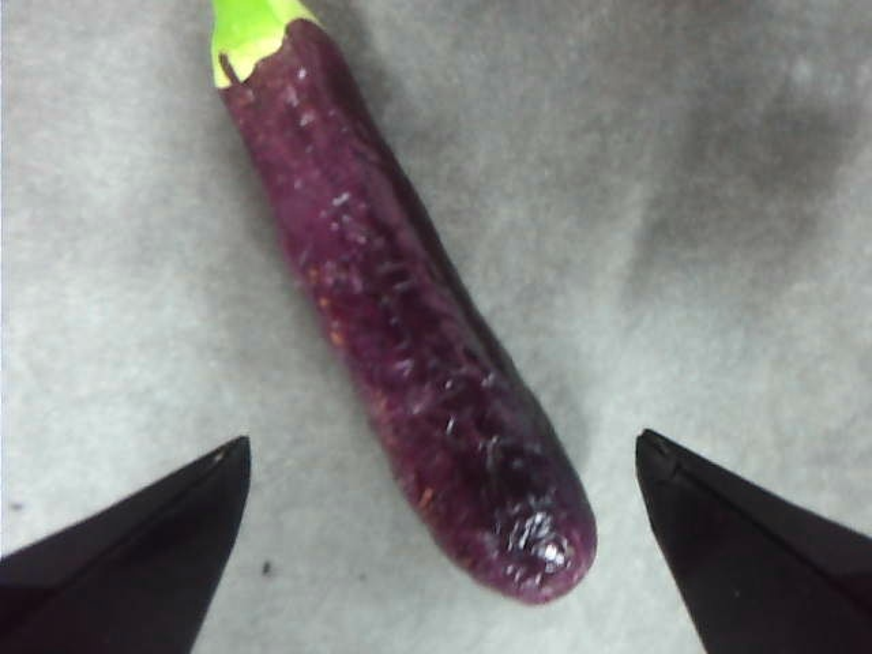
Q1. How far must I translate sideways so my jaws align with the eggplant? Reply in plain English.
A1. Taken left-right from the claw, the eggplant is located 0.8 centimeters to the left.

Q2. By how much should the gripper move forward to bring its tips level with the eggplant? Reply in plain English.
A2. In the pointing direction, the distance still to close between the jaws and the eggplant is 1.9 centimeters.

